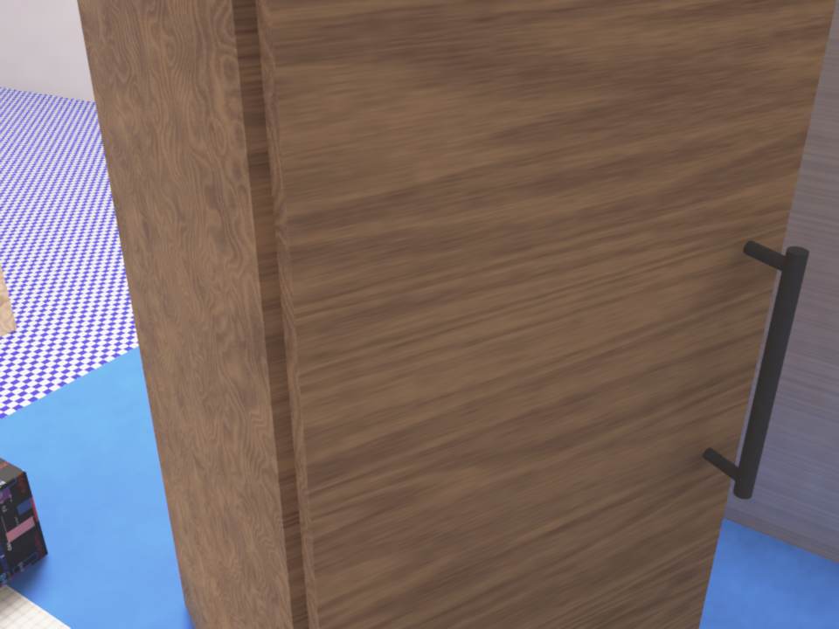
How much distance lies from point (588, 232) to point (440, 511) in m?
0.16

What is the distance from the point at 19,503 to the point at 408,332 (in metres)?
0.56

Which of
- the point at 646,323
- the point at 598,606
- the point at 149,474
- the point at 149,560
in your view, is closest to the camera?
the point at 646,323

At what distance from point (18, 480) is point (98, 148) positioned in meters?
3.30

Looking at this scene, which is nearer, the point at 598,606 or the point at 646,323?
the point at 646,323

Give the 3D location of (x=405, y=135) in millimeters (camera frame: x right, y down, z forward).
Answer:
(-5, -69, 340)

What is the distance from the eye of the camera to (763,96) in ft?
1.43

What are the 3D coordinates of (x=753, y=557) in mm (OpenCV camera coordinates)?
(313, 228, 829)

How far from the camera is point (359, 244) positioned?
351mm

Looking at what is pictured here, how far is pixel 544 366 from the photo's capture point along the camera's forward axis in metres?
0.44

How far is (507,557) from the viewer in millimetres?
489

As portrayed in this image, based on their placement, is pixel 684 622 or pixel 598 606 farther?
pixel 684 622

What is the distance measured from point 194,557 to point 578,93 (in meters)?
0.47

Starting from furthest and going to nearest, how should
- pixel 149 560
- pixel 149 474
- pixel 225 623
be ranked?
pixel 149 474
pixel 149 560
pixel 225 623

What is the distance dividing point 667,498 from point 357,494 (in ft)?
0.76

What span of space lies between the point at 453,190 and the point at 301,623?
0.23 meters

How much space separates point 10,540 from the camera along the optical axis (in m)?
0.79

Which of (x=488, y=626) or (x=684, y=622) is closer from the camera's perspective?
(x=488, y=626)

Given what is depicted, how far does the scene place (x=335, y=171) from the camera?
1.086 feet

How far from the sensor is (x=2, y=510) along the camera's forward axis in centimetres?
77.3

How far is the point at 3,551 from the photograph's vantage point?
30.95 inches

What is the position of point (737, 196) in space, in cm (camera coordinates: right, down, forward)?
(16.4, -6.1, 45.8)

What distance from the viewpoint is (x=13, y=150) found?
3775 mm
